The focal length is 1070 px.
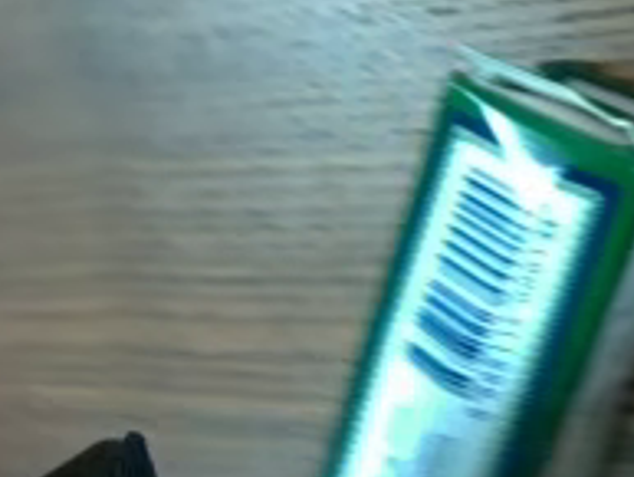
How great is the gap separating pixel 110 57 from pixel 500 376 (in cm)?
9.5

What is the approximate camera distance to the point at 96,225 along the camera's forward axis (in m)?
0.190

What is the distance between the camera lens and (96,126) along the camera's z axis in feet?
0.609

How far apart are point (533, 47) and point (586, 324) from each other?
45 millimetres

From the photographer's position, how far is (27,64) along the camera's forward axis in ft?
0.629

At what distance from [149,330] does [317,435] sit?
1.36 inches

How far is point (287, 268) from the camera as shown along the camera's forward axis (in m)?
0.170

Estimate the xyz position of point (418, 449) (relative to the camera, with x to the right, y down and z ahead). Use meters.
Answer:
(0.012, 0.023, 0.124)

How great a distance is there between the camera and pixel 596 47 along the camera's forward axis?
0.136 meters

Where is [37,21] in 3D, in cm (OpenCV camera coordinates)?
(-4.6, -3.7, 18.9)

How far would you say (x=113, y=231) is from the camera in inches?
7.39

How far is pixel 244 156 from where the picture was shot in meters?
0.170

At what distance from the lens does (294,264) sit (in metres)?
0.169

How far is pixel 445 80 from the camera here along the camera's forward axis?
0.149m

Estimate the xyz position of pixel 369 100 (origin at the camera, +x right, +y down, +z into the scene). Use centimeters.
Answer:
(0.8, -2.0, 15.6)

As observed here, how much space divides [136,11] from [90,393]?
0.065m
